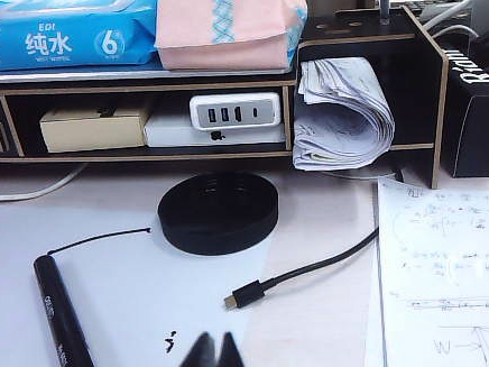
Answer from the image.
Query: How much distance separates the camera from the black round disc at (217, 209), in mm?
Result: 423
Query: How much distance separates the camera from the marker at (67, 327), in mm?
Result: 314
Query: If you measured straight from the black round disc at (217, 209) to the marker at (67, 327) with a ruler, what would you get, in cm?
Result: 15
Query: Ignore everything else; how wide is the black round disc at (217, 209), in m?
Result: 0.10
